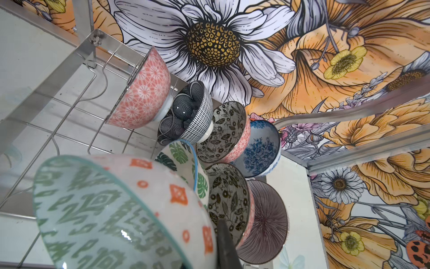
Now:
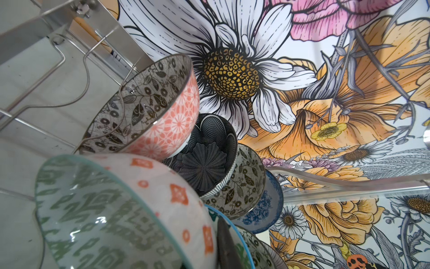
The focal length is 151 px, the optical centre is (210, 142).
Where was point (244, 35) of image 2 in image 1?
[205, 5]
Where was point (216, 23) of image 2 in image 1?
[180, 7]
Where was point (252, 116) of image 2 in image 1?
[249, 75]
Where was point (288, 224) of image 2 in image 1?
[340, 188]
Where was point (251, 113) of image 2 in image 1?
[246, 74]
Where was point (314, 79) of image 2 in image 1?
[291, 12]
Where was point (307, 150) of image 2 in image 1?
[329, 94]
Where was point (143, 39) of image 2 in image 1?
[142, 44]
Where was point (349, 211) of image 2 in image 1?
[425, 161]
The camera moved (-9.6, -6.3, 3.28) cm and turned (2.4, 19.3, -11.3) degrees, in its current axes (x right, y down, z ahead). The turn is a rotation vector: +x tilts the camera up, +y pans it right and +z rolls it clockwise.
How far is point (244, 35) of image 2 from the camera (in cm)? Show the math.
Same point in image 1: (205, 5)
Lens distortion: small, but non-square pixels can throw off triangulation
Estimated depth ~ 20.7 cm
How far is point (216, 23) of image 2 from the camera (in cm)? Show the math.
Same point in image 1: (180, 7)
Lens distortion: small, but non-square pixels can throw off triangulation
Estimated depth ~ 19.9 cm
